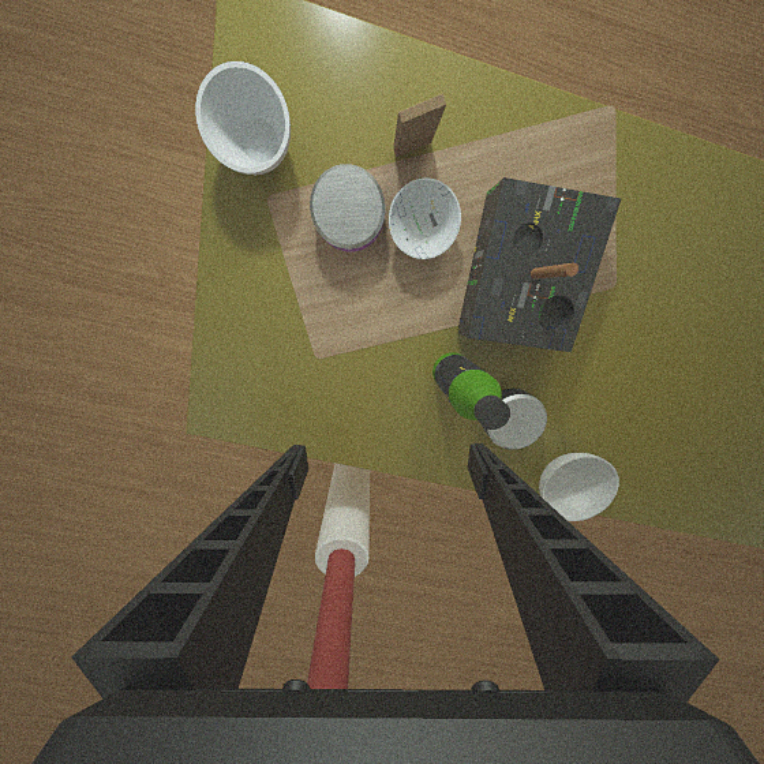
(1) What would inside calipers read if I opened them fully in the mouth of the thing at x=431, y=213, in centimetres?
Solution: 8
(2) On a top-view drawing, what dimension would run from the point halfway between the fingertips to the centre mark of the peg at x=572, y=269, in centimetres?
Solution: 21
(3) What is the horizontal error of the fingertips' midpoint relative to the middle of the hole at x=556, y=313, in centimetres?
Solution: 22
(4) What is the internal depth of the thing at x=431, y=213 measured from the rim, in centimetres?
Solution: 3
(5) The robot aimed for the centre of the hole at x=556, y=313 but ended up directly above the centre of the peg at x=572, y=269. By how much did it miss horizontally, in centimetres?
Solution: 6
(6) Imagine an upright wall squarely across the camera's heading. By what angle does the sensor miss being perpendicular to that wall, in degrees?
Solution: 17
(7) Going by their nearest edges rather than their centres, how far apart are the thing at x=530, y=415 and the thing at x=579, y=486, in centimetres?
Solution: 5
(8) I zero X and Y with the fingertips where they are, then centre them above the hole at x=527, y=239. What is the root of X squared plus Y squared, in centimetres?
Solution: 21
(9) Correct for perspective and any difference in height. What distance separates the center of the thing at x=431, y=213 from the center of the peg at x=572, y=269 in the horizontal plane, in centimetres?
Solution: 14
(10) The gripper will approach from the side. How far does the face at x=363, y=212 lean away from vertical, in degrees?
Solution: 90
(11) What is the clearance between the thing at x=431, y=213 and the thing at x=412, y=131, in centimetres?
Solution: 4
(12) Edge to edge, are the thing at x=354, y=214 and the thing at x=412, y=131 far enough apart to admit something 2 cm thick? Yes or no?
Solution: yes
